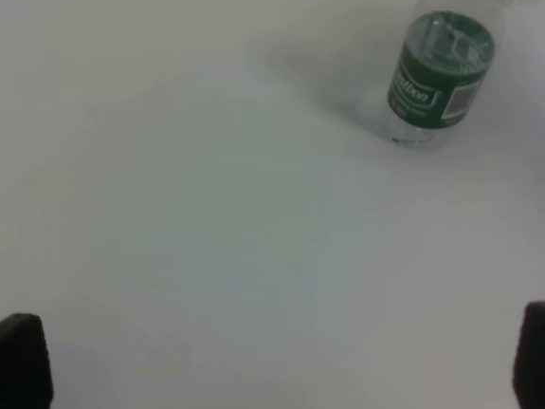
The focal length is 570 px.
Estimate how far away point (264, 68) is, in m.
0.474
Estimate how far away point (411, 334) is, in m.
0.332
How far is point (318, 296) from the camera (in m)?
0.345
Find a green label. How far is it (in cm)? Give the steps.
Pixel: (432, 98)
Edge pixels: (419, 126), (461, 15)
Size in pixels = √((461 − 419)² + (126 − 15)²) = 119 px
Actual size ≈ 8.0 cm
Distance = focal length × actual size / size in pixels = 570 × 8.0 / 119 = 38.3 cm
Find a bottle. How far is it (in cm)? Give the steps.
Pixel: (453, 36)
Edge pixels: (403, 48), (485, 75)
Size in pixels = √((485 − 403)² + (75 − 48)²) = 86 px
Actual size ≈ 5.2 cm
Distance = focal length × actual size / size in pixels = 570 × 5.2 / 86 = 34.5 cm
